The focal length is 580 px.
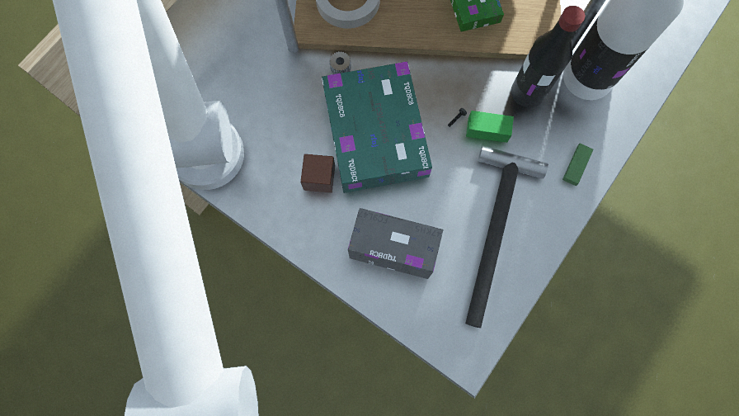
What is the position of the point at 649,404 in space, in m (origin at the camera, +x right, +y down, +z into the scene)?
(0.770, 0.539, 1.585)

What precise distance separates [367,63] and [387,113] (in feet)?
0.436

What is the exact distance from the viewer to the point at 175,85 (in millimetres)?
750

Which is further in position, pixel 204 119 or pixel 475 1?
pixel 475 1

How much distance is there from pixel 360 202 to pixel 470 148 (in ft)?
0.686

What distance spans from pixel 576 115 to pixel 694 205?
3.196 ft

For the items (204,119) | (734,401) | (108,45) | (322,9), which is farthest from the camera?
(734,401)

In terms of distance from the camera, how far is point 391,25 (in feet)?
3.324

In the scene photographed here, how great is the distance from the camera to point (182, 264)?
53.2 centimetres

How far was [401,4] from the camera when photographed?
3.358 feet

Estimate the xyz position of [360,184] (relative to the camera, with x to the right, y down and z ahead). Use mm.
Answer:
(-15, -38, 924)

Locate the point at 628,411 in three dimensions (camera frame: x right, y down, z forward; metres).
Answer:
(0.711, 0.557, 1.580)

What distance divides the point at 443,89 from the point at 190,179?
45.1 centimetres

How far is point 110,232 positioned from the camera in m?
0.529

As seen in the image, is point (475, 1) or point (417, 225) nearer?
point (417, 225)

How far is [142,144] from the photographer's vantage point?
1.707 feet

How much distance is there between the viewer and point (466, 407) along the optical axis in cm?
158.4

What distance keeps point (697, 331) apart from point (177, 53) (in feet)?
5.176

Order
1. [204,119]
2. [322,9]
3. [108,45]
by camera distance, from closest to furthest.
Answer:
[108,45] → [204,119] → [322,9]

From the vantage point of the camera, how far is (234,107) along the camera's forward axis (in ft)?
3.258

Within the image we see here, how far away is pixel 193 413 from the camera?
0.515 m

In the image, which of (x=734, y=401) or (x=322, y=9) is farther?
(x=734, y=401)

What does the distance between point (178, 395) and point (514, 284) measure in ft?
1.859
